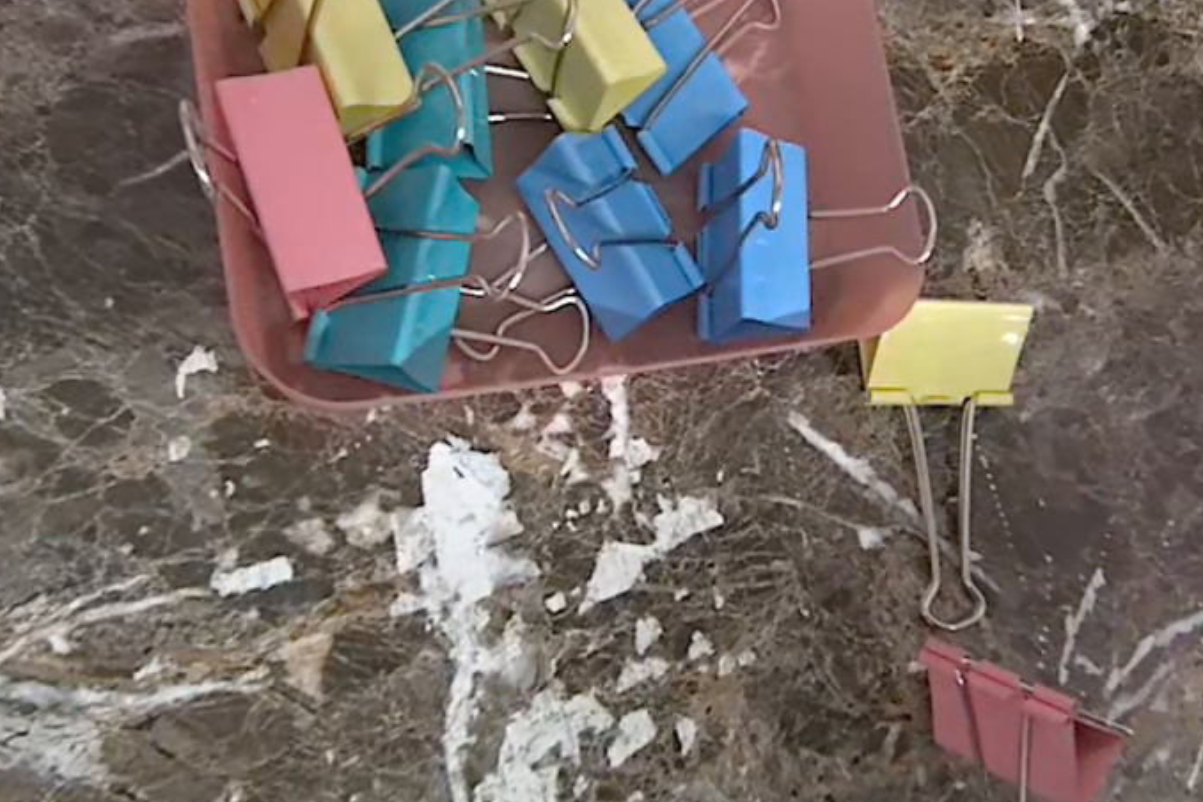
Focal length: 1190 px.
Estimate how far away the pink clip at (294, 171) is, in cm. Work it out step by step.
Actual span: about 5.3 cm
Endpoints: (258, 75), (342, 295)
Apparent span = sqrt((342 - 258)^2 + (295 - 75)^2) = 235 px
Distance = focal length * actual span / apparent span = 1190 * 5.3 / 235 = 26.8 cm
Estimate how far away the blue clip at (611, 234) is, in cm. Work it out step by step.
Actual span: about 5.2 cm
Endpoints: (556, 140), (658, 313)
Apparent span = sqrt((658 - 556)^2 + (313 - 140)^2) = 201 px
Distance = focal length * actual span / apparent span = 1190 * 5.2 / 201 = 30.8 cm
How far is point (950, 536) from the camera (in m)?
0.371
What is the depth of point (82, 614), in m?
0.282
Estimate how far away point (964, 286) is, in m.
0.390
